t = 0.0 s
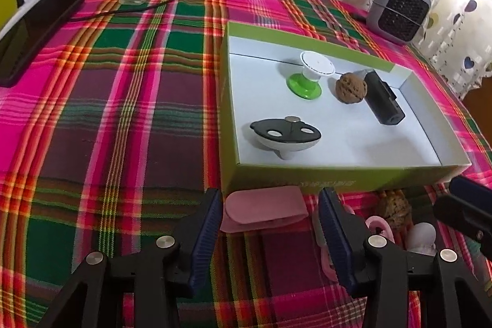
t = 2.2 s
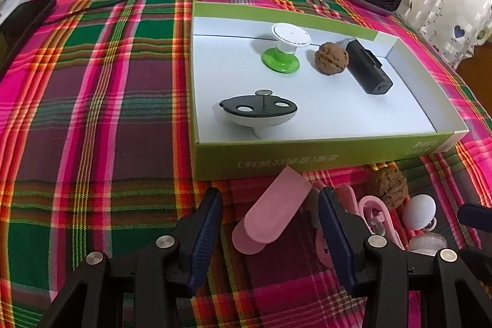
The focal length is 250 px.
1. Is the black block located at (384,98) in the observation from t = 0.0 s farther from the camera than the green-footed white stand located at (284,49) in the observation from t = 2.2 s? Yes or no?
yes
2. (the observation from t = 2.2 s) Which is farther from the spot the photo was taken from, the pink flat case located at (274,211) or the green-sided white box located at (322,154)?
the green-sided white box
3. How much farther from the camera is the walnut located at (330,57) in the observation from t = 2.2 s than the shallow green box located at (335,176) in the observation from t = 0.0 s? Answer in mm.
65 millimeters
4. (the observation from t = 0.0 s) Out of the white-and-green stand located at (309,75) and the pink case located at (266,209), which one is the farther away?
the white-and-green stand
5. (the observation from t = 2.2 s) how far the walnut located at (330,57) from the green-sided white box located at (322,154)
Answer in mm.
107 millimeters
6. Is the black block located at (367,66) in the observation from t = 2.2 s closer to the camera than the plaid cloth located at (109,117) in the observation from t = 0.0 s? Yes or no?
no
